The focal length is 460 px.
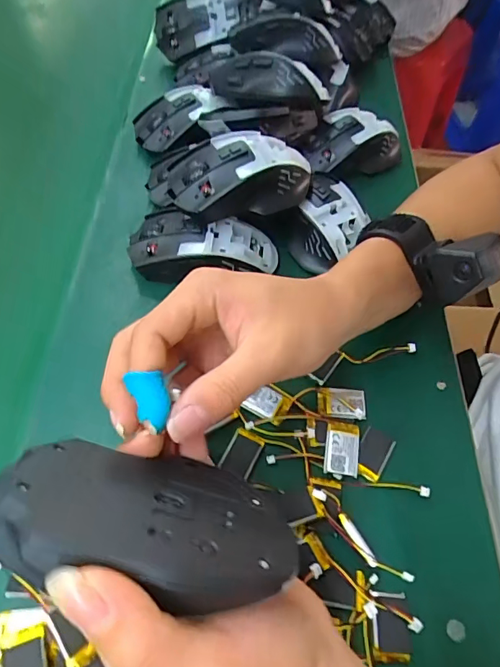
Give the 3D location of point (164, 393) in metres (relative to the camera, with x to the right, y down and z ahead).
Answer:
(-0.038, 0.026, 0.204)

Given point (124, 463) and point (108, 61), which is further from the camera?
point (108, 61)

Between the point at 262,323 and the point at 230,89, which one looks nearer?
the point at 262,323

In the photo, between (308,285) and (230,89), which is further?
(230,89)

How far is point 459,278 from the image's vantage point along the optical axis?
0.265 metres

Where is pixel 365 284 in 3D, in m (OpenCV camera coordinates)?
(0.067, -0.029, 0.268)

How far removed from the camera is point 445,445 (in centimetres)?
32.3

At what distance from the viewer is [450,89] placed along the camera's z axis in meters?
1.292

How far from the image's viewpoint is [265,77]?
1.316 ft

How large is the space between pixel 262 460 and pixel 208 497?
0.102 meters

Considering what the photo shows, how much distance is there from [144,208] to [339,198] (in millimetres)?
177

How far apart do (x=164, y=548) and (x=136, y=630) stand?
2.6 centimetres

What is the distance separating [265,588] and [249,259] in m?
0.240

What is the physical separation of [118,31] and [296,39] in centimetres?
67.7

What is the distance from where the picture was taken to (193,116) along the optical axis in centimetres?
42.6

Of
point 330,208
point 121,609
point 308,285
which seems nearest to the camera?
point 121,609

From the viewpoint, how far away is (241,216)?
35.9 centimetres

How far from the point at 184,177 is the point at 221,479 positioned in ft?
0.745

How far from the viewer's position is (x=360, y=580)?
0.859 ft

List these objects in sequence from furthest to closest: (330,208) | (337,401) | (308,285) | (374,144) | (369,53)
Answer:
(369,53)
(374,144)
(330,208)
(337,401)
(308,285)

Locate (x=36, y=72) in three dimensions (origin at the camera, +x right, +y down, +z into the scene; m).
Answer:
(-0.531, -0.648, 1.114)

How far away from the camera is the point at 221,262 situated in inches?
13.51

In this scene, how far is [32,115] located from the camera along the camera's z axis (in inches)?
48.94
